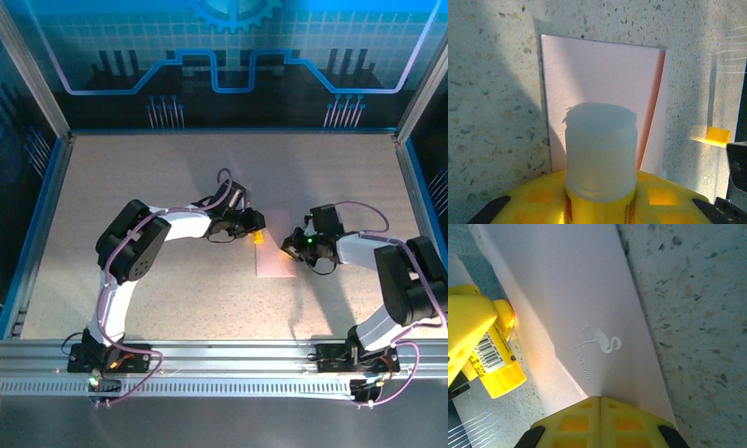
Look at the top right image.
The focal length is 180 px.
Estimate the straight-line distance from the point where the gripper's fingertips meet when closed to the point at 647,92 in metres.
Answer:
0.074

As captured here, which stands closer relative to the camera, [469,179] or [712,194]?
[469,179]

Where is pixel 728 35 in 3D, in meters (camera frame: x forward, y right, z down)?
(0.268, 0.196, -0.114)

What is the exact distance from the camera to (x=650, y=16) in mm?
124

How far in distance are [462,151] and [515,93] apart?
2.6 centimetres

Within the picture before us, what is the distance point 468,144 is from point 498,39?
0.125 ft

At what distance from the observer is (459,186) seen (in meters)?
0.062

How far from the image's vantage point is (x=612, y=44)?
0.103 metres

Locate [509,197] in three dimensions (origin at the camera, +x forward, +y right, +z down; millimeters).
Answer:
(65, -32, 31)

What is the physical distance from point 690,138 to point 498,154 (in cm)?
21.0

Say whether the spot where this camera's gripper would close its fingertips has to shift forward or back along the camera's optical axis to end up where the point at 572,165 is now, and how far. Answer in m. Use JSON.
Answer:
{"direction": "back", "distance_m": 0.033}

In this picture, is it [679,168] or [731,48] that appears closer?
[679,168]

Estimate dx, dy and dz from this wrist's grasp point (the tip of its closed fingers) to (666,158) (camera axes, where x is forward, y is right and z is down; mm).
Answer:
(84, 67, 11)

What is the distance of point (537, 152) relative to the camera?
0.080 metres

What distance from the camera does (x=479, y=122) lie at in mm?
63

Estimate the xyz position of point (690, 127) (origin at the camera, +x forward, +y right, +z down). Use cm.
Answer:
(21.0, 10.8, 1.9)

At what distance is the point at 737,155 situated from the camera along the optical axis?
0.164m

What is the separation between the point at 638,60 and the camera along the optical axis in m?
0.122

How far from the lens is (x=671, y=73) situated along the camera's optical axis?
0.519 feet

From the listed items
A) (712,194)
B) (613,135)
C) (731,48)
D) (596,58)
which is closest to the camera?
(613,135)

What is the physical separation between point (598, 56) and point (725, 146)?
251 millimetres

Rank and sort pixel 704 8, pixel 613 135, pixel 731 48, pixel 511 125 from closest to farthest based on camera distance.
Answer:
pixel 613 135
pixel 511 125
pixel 704 8
pixel 731 48

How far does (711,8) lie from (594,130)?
23.5 centimetres

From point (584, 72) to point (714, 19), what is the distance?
0.215 m

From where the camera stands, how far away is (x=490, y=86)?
64 millimetres

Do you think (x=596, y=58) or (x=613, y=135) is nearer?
(x=613, y=135)

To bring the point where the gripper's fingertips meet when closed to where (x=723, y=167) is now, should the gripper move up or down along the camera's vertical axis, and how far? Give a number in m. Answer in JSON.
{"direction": "down", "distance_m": 0.087}
